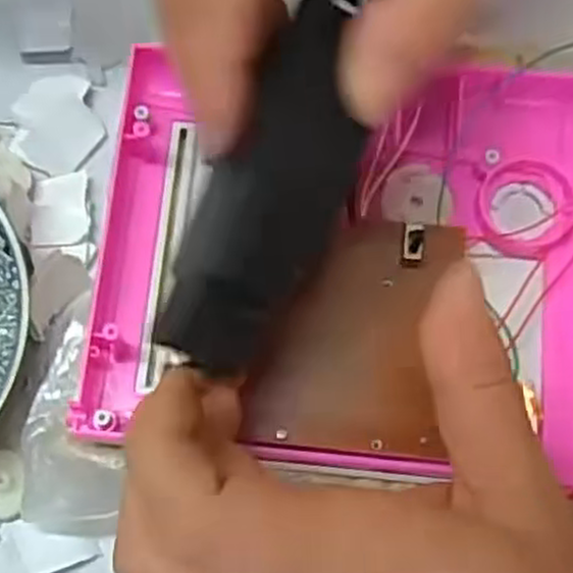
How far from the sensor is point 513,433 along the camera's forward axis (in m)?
0.175

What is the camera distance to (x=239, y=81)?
18.7 cm

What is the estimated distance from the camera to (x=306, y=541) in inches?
5.88

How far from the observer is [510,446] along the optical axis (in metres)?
0.174

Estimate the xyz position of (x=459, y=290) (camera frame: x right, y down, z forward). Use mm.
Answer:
(39, 2, 177)

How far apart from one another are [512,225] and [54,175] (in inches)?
6.59

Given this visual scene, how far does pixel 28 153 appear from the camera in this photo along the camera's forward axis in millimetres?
294

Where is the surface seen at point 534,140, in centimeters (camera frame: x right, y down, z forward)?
(8.1, -4.6, 26.9)

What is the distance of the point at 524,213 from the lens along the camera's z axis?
26.9 centimetres

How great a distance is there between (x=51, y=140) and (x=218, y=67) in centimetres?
13.4

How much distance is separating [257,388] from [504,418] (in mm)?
81

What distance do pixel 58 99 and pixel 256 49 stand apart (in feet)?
0.459

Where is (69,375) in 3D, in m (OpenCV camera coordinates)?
(-0.069, 0.029, 0.237)

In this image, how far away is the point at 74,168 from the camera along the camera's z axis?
0.978 ft

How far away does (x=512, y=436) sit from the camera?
0.175 m

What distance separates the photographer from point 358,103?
19.3cm

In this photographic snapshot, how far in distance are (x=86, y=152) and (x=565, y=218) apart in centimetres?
17.3
